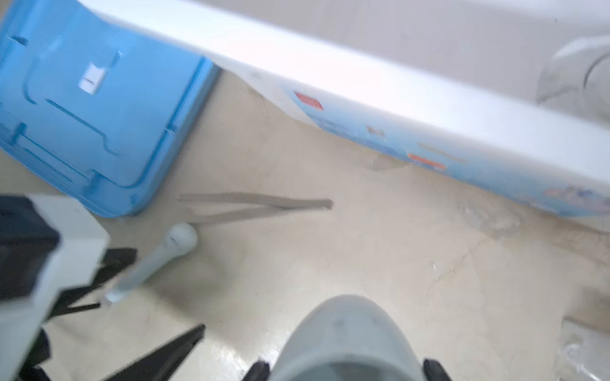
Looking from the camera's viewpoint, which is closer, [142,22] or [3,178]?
[142,22]

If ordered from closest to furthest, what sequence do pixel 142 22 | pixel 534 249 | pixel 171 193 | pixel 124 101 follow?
1. pixel 142 22
2. pixel 534 249
3. pixel 171 193
4. pixel 124 101

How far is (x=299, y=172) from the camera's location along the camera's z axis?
28.2 cm

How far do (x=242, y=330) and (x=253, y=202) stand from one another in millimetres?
102

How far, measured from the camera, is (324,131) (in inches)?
11.02

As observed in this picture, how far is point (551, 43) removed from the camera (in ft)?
0.757

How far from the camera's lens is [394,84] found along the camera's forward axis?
0.300ft

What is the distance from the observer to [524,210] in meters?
0.224

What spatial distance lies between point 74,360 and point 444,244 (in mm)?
345

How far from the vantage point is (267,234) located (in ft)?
0.929

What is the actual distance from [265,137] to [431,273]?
6.93 inches

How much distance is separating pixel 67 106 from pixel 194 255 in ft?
0.658

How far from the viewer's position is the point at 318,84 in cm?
9.9

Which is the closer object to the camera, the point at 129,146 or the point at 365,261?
the point at 365,261

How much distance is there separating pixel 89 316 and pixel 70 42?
259 millimetres

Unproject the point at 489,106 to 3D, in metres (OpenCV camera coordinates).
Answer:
(0.050, -0.021, 0.082)

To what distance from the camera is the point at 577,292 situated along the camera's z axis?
0.677 ft

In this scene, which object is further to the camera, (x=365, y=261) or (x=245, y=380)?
(x=365, y=261)

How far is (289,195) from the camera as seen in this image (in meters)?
0.282

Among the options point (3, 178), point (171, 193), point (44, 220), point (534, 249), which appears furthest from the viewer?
point (3, 178)

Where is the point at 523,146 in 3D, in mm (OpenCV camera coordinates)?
(58, -11, 79)

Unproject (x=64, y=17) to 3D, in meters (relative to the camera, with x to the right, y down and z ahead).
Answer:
(-0.247, -0.169, 0.379)

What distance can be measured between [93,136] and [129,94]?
52 mm
